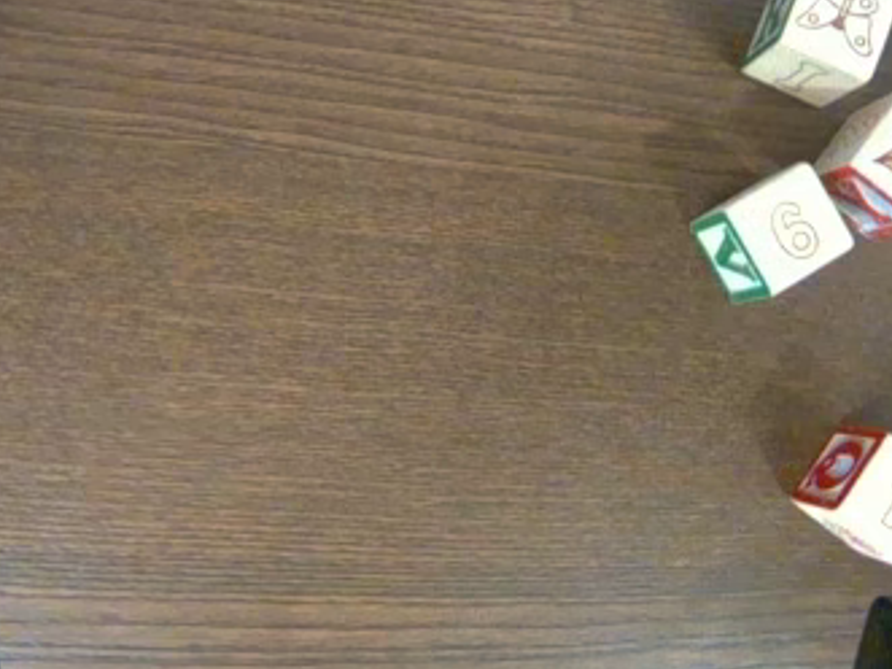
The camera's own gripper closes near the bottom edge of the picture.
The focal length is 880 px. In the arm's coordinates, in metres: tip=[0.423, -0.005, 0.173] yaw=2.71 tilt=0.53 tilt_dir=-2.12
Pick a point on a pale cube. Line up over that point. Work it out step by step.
Pale cube: pixel (812, 57)
Where the gripper would land: (392, 488)
Gap right in the picture: about 0.124 m
Gap up in the picture: about 0.131 m
Picture right, in the arm's axes = (cos(yaw), sin(yaw)) = (cos(2.71), sin(2.71)) = (-0.908, 0.418)
Picture up, in the arm's axes = (-sin(yaw), cos(yaw)) = (-0.418, -0.908)
Move = gap right * picture right + gap up * picture up = 0.124 * (-0.908, 0.418) + 0.131 * (-0.418, -0.908) = (-0.167, -0.067) m
Target = tip + move = (0.423, -0.005) + (-0.167, -0.067) = (0.256, -0.072) m
Distance to move = sqrt((-0.167)^2 + (-0.067)^2) = 0.180 m
Lined up to begin with (within 0.02 m)? 0.180 >= 0.02, so no
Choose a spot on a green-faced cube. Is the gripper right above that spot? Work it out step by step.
Green-faced cube: pixel (774, 233)
Where the gripper would land: (392, 488)
Gap right in the picture: about 0.111 m
Gap up in the picture: about 0.077 m
Picture right, in the arm's axes = (cos(yaw), sin(yaw)) = (cos(2.71), sin(2.71)) = (-0.908, 0.418)
Picture up, in the arm's axes = (-sin(yaw), cos(yaw)) = (-0.418, -0.908)
Move = gap right * picture right + gap up * picture up = 0.111 * (-0.908, 0.418) + 0.077 * (-0.418, -0.908) = (-0.133, -0.024) m
Target = tip + move = (0.423, -0.005) + (-0.133, -0.024) = (0.290, -0.029) m
Distance to move = sqrt((-0.133)^2 + (-0.024)^2) = 0.135 m
Lined up (within 0.02 m)? 0.135 >= 0.02, so no
